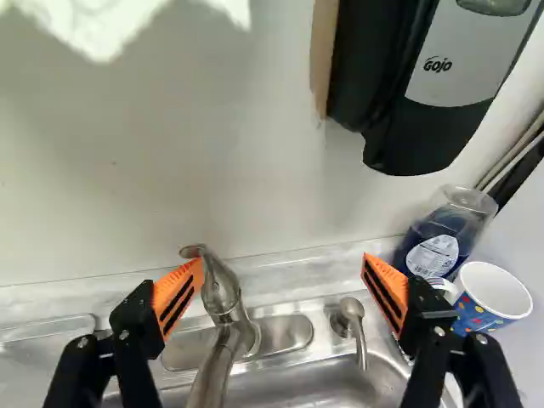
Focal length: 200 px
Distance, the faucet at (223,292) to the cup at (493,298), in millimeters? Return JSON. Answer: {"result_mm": 360}
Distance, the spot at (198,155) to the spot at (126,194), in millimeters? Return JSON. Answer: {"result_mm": 109}
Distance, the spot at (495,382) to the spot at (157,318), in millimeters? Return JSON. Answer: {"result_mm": 166}
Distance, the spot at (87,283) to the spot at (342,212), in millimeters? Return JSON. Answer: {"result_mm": 451}
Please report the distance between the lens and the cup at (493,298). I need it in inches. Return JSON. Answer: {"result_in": 10.6}
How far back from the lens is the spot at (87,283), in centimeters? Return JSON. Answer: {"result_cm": 33.9}
